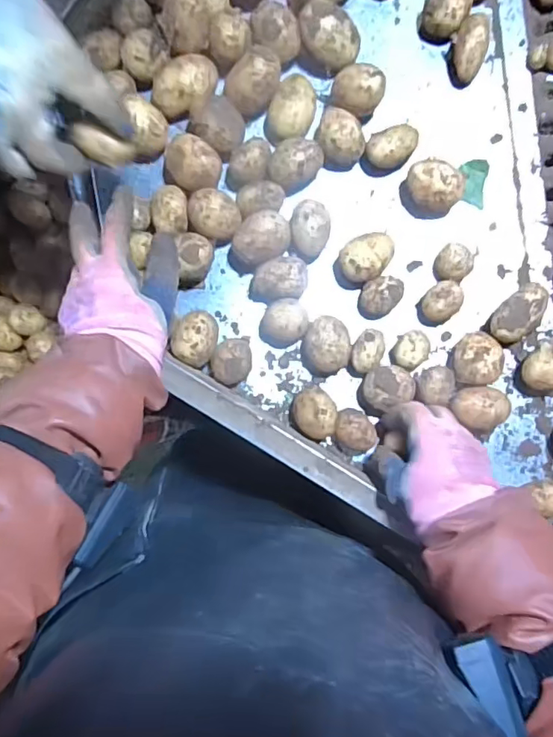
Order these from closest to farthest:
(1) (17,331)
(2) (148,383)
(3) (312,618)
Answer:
(3) (312,618), (2) (148,383), (1) (17,331)

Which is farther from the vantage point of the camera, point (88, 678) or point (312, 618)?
point (312, 618)

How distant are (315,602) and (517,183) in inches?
18.02

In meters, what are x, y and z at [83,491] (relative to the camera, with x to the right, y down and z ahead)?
(-0.136, 0.089, 0.384)

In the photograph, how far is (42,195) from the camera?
30.59 inches

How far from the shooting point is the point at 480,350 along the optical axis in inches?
19.46

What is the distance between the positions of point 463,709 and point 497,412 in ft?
1.071

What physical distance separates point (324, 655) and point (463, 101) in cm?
53.2

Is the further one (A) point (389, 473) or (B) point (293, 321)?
(B) point (293, 321)

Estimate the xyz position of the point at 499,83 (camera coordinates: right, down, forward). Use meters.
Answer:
(0.221, -0.278, 0.537)

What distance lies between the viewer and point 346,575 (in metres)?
0.327

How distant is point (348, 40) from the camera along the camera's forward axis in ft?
1.702

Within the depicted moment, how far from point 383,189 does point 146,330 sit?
27.6cm

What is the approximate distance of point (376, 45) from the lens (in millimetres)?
551

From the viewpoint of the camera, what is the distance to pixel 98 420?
394 mm

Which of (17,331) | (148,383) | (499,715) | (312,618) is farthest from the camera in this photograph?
(17,331)

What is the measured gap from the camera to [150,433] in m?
1.286

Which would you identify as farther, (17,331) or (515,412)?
(17,331)

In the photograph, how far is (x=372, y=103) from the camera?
50.8cm

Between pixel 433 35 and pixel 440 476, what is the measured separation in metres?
0.421

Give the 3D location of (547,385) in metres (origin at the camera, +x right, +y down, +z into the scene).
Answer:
(0.258, 0.017, 0.490)

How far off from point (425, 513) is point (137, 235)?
36.0cm

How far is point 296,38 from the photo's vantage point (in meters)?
0.526
